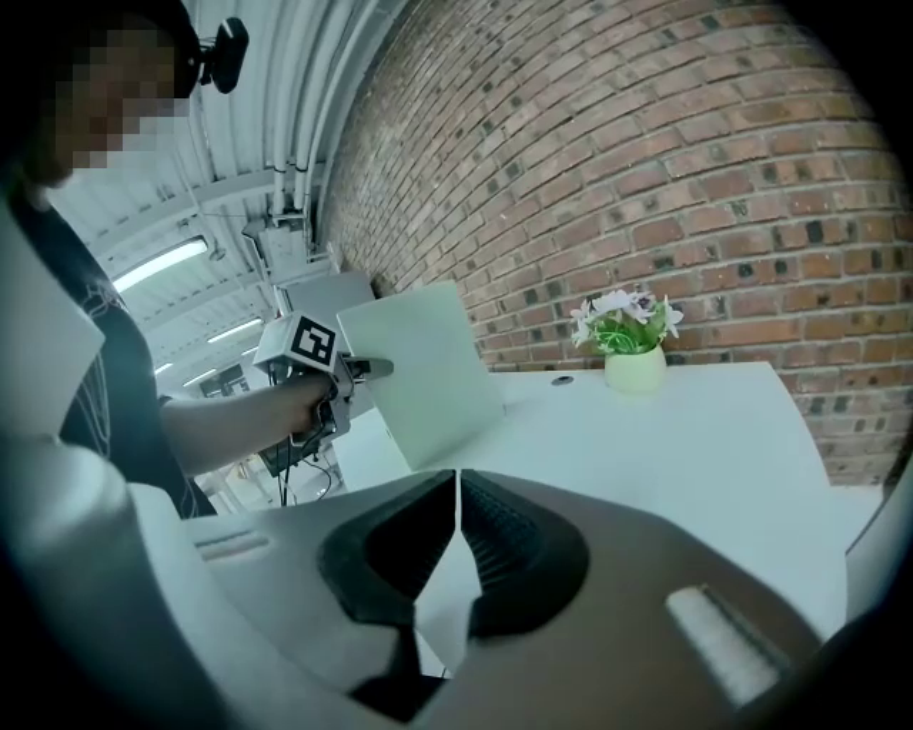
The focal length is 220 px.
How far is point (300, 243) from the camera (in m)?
2.025
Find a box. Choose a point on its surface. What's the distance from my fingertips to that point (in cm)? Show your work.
Where the fingertips would meet: at (441, 463), depth ≈ 10.7 cm
Box: at (421, 372), depth ≈ 39.5 cm
Forward = object depth - fingertip depth = 39.5 - 10.7 = 28.8 cm
Right of the fingertips ≈ -5.5 cm
Down from the fingertips ≈ -3.3 cm
Distance = √(forward² + right² + down²) = √(28.8² + (-5.5)² + (-3.3)²) = 29.5 cm
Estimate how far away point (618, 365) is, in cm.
36.1
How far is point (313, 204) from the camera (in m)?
1.752
